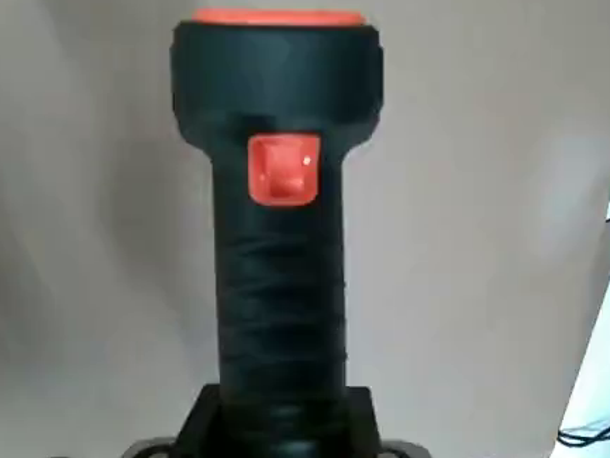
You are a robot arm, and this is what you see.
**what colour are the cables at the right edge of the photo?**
the cables are black.

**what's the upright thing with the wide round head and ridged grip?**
it looks like a flashlight.

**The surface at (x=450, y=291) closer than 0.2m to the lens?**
No

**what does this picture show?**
a black flashlight with a red-orange switch and rim is held upright at the bottom of the view, over a plain greyish-beige surface with some dark cables at the right edge.

